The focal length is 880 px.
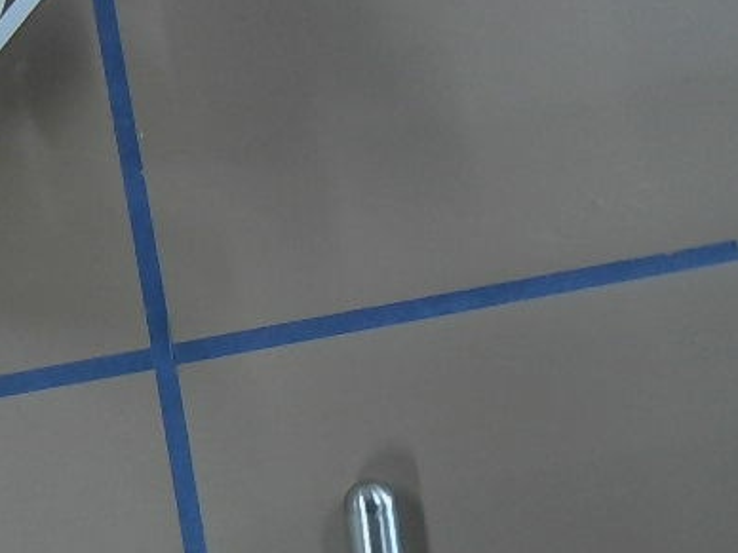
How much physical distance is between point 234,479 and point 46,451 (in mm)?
85

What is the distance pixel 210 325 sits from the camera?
0.400 m

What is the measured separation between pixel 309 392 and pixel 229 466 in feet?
0.159

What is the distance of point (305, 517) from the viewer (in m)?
0.393

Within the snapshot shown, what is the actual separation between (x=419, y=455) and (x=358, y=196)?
0.121 meters

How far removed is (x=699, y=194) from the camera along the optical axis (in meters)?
0.410

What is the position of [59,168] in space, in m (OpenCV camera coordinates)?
(-0.141, -0.050, 0.404)

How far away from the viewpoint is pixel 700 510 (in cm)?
39.8

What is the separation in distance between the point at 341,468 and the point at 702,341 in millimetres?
174

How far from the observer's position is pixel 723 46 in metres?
0.416

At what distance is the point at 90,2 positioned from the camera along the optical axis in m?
0.410

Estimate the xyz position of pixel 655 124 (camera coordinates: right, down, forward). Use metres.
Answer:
(0.133, -0.071, 0.412)

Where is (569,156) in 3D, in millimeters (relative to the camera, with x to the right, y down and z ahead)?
(93, -55, 410)

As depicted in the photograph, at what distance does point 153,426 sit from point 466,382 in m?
0.143

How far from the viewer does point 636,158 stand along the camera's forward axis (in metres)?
0.411

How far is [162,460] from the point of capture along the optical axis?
0.395m

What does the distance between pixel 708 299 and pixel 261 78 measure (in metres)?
0.229

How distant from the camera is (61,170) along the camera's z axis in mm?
404
